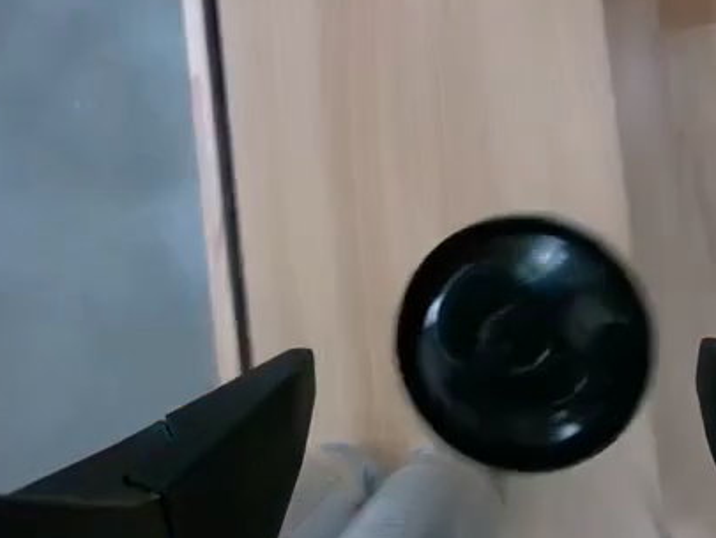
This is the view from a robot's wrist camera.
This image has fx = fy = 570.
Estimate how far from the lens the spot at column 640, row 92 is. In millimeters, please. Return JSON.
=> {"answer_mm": 287}
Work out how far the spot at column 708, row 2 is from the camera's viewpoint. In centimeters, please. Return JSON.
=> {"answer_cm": 27.7}
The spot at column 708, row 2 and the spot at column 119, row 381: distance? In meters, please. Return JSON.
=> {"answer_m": 1.398}
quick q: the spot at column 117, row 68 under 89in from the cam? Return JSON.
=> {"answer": true}
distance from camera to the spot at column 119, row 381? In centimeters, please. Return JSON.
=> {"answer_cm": 140.2}
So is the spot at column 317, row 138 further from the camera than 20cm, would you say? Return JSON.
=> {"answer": true}
